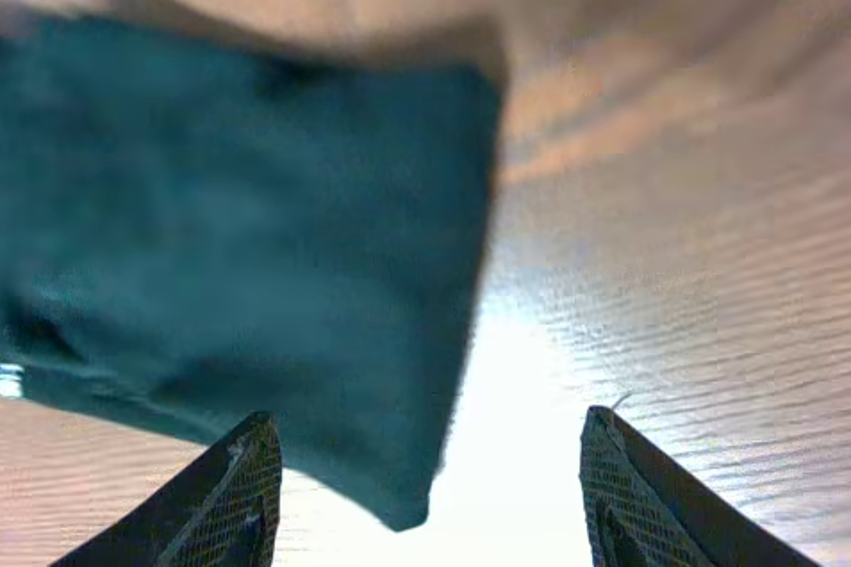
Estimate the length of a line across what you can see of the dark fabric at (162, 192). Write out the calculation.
True size ≈ 17.2 cm
Opposite edges: (132, 425), (183, 39)
Size in the image = sqrt((183 - 132)^2 + (425 - 39)^2) = 389 px
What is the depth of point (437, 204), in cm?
21.0
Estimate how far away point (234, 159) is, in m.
0.214
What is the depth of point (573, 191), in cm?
20.6
